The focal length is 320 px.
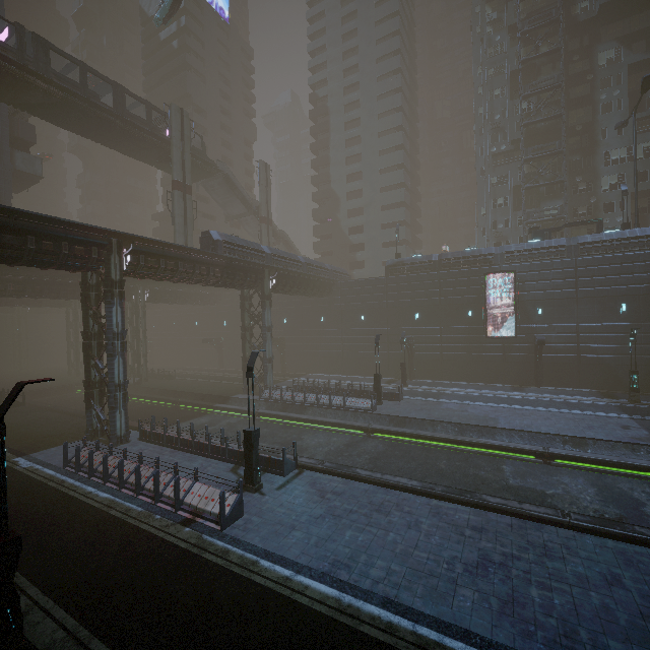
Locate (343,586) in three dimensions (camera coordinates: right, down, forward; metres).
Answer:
(0.48, 6.68, 8.30)

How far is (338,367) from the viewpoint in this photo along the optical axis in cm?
4184

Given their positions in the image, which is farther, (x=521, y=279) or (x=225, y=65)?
(x=225, y=65)

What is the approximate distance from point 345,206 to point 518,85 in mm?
28646

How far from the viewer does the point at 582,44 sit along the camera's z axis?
4025 cm

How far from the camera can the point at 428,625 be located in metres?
7.18

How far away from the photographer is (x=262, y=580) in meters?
8.57

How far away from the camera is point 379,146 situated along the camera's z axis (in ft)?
174

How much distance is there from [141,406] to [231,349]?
19.0 metres

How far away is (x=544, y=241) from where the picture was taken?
3145 cm

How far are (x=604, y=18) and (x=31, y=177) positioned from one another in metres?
70.0

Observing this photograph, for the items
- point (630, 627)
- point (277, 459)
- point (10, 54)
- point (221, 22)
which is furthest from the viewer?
point (221, 22)

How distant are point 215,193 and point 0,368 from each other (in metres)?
50.7

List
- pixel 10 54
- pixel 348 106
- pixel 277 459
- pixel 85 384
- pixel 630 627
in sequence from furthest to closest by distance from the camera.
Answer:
pixel 348 106 > pixel 10 54 > pixel 85 384 > pixel 277 459 > pixel 630 627

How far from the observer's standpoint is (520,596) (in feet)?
25.7

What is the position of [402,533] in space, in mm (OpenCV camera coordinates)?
(2458, 6602, 10281)

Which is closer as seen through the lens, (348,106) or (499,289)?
(499,289)

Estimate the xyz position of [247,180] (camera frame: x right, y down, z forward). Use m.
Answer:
(-15.57, -29.00, 65.12)

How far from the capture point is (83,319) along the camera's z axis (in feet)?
64.6

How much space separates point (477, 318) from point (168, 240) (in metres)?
52.5

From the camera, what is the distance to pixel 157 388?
119 feet

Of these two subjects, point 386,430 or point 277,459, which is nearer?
point 277,459

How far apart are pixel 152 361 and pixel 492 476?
59.5m
